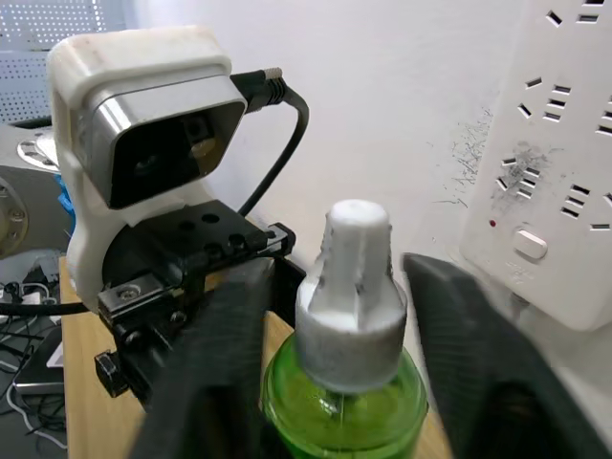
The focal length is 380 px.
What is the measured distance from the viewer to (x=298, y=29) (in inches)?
15.06

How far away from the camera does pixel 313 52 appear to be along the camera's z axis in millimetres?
372

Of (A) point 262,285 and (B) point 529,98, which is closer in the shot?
(A) point 262,285

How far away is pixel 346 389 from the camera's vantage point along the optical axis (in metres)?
0.086

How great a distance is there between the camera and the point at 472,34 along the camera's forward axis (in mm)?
221

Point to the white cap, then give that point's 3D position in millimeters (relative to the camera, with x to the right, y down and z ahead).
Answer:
(351, 287), at (10, 13, 82)

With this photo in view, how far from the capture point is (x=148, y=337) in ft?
0.375

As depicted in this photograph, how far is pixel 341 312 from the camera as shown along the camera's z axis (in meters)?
0.083

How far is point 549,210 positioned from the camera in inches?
7.06

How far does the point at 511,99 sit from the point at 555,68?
0.024 metres

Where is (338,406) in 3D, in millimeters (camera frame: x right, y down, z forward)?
(8, 43, 91)

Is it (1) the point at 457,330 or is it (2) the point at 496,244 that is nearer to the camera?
(1) the point at 457,330

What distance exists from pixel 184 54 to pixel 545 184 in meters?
0.170

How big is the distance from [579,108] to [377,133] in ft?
0.577

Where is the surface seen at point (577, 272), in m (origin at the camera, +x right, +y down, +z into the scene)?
(0.129, 0.020, 0.175)

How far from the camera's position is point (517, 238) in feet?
0.644

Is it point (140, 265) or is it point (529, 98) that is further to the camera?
point (529, 98)

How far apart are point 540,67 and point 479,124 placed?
69 mm
